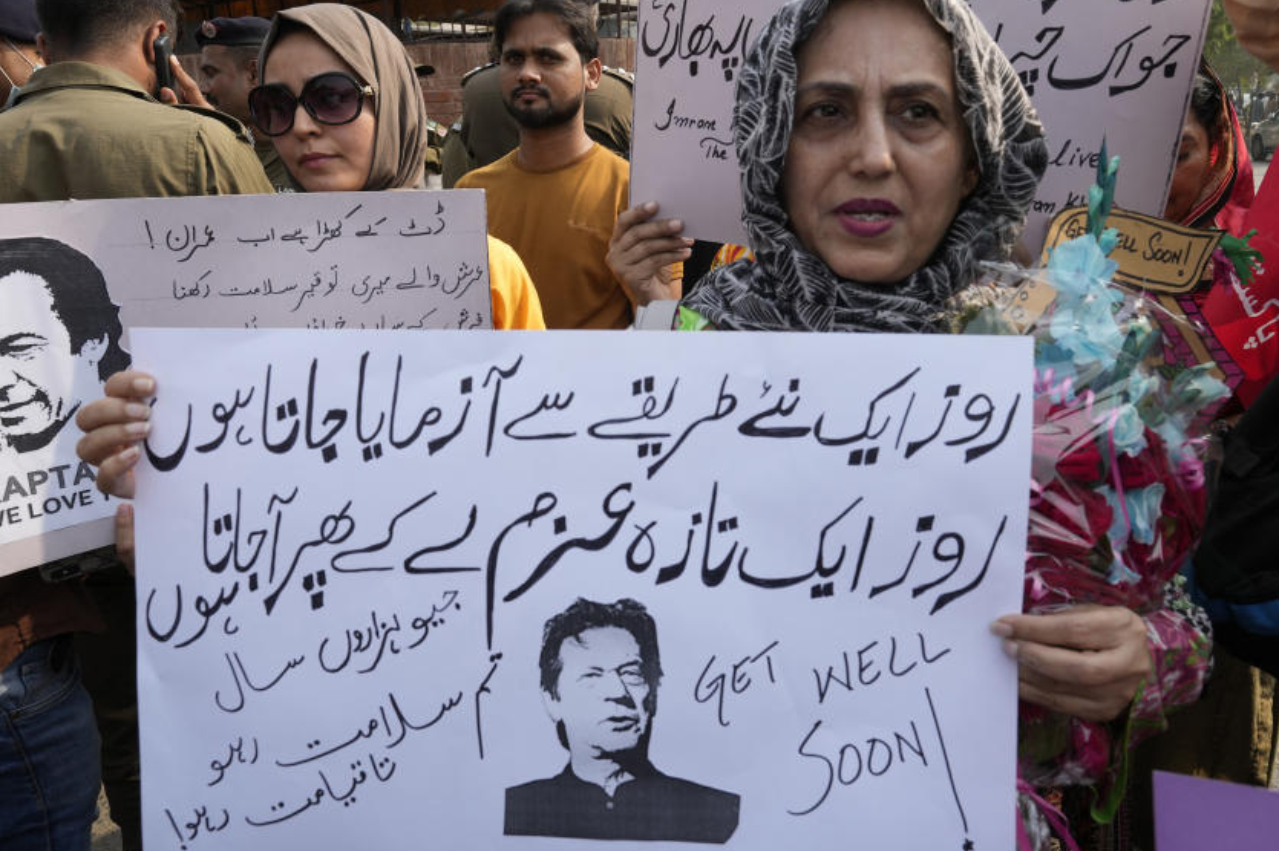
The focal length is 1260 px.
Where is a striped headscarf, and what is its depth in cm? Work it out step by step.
Location: (765, 152)
Opposite edges: (777, 326), (970, 8)
Size in pixels = sqrt((970 - 777)**2 + (326 - 8)**2) = 372 px
True size ~ 29.3 cm
Distance from the camera = focal length * true size / size in pixels = 1260 * 29.3 / 372 = 99.2 cm
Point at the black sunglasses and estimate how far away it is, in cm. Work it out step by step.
Location: (313, 98)
Opposite edges: (251, 112), (372, 92)
Size in pixels = sqrt((372 - 251)**2 + (112 - 92)**2) = 123 px
True size ~ 13.8 cm
Distance from the camera = focal length * true size / size in pixels = 1260 * 13.8 / 123 = 141.4 cm
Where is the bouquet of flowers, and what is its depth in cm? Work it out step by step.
Location: (1100, 459)
Opposite edges: (1105, 156), (1109, 799)
Size in pixels = sqrt((1109 - 1105)**2 + (799 - 156)**2) = 643 px
True size ~ 45.7 cm
Distance from the camera = focal length * true size / size in pixels = 1260 * 45.7 / 643 = 89.6 cm
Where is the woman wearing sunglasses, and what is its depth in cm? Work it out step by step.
Location: (322, 146)
Opposite edges: (120, 554), (400, 45)
Size in pixels = sqrt((400 - 120)**2 + (554 - 45)**2) = 581 px
True size ~ 65.6 cm
Distance from the camera = focal length * true size / size in pixels = 1260 * 65.6 / 581 = 142.3 cm
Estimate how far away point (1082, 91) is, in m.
1.244
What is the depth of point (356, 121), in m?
1.439
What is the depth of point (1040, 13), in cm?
125.1
